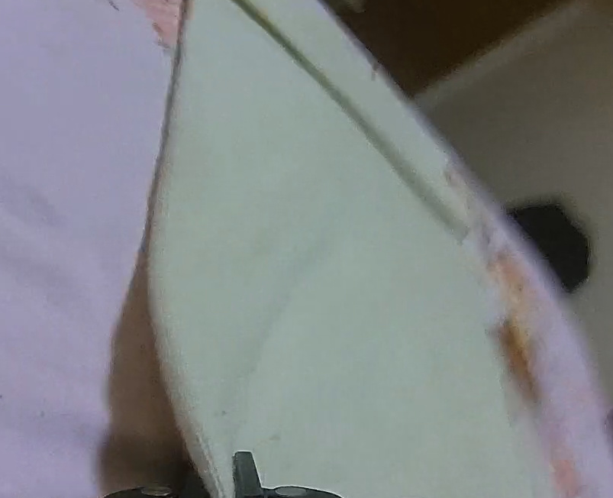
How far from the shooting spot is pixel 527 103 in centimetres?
321.4

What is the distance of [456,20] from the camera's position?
3.268 metres

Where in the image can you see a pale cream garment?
[295,227]

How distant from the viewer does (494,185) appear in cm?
311.1

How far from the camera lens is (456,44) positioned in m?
3.401

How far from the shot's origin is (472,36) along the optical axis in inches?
132.11
